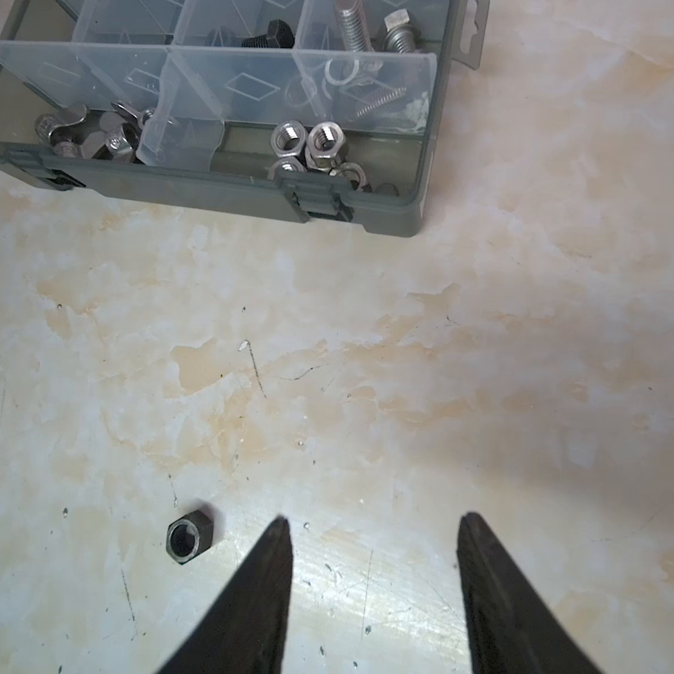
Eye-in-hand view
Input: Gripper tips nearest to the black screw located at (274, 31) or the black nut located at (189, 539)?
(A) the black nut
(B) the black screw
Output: (A) the black nut
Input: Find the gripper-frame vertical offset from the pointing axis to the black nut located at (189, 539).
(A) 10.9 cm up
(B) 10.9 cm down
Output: (B) 10.9 cm down
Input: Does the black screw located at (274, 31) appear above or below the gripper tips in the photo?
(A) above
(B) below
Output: (A) above
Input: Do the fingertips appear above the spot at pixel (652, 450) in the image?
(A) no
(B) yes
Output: (A) no
